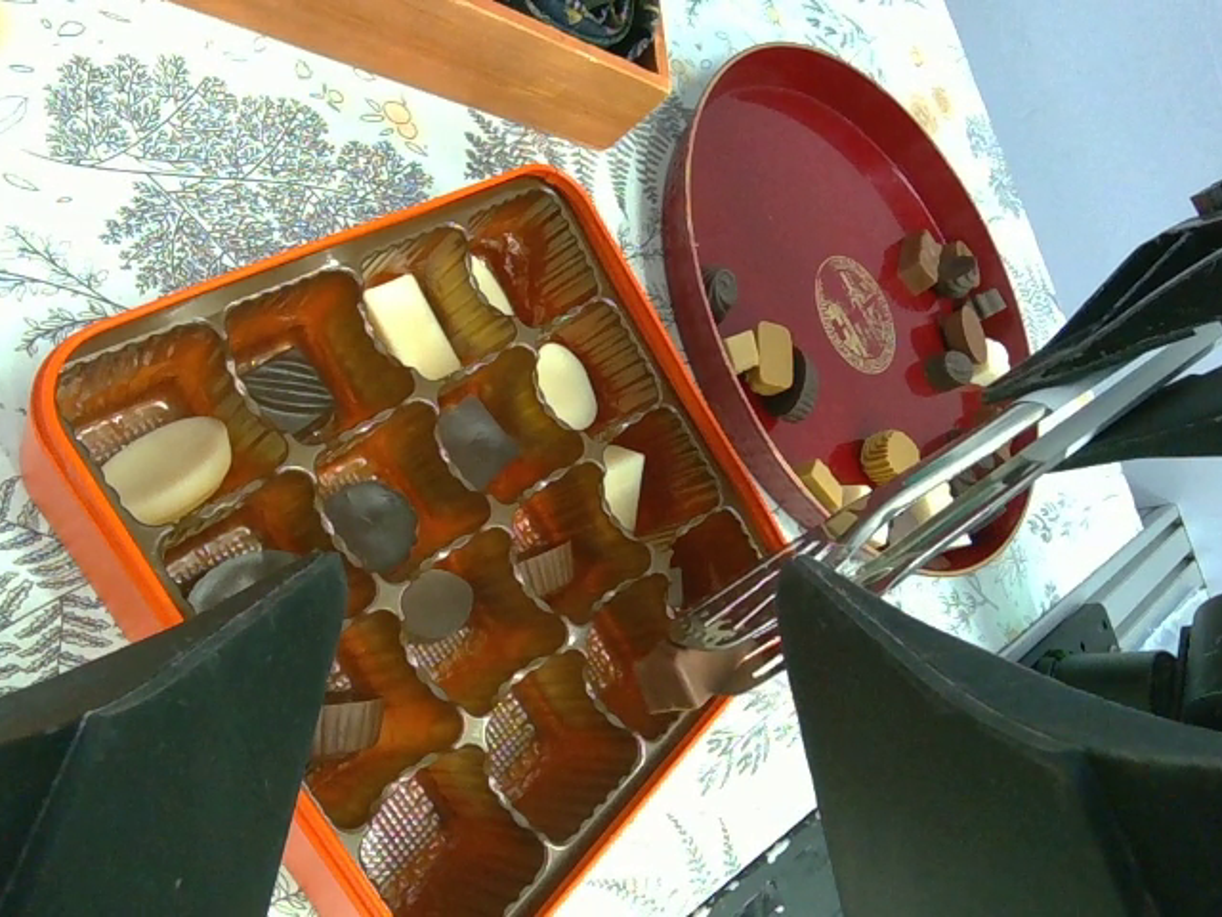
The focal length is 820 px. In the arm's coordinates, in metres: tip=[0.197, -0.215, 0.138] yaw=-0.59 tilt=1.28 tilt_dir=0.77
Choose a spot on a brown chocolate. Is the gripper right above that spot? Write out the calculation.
Brown chocolate: pixel (682, 677)
Going straight down, the gripper lands at: (374, 627)
Gap right in the picture ≈ 0.087 m
Gap up in the picture ≈ -0.010 m
Picture right, in the arm's axes = (cos(yaw), sin(yaw)) = (cos(-0.59), sin(-0.59)) = (0.831, -0.556)
Picture up, in the arm's axes = (-sin(yaw), cos(yaw)) = (0.556, 0.831)
Move = gap right · picture right + gap up · picture up = 0.087 · (0.831, -0.556) + (-0.010) · (0.556, 0.831) = (0.067, -0.057) m
New position = tip + move = (0.197, -0.215) + (0.067, -0.057) = (0.264, -0.272) m
Distance to move = √(0.067² + (-0.057)²) = 0.088 m
Lined up (within 0.02 m)? 0.088 ≥ 0.02, so no
